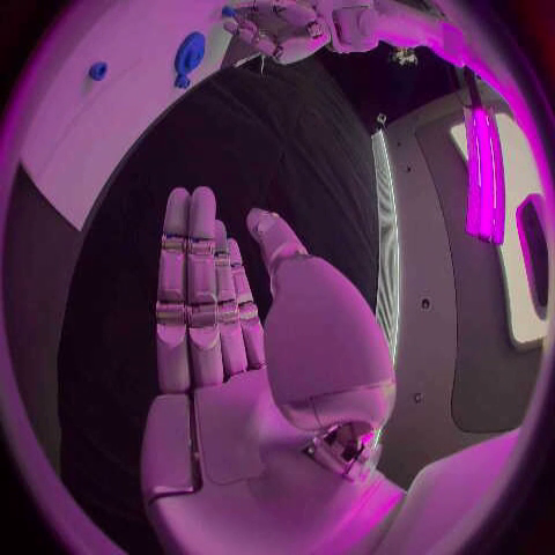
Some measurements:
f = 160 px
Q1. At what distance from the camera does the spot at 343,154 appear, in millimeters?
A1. Around 1307 mm

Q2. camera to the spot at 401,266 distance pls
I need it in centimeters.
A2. Around 142.8 cm

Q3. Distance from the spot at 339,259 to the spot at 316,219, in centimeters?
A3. Around 32.8 cm

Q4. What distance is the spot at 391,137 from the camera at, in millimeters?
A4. Around 1752 mm

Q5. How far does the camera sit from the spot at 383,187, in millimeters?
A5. Around 1806 mm

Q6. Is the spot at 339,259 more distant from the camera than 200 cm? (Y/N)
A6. N

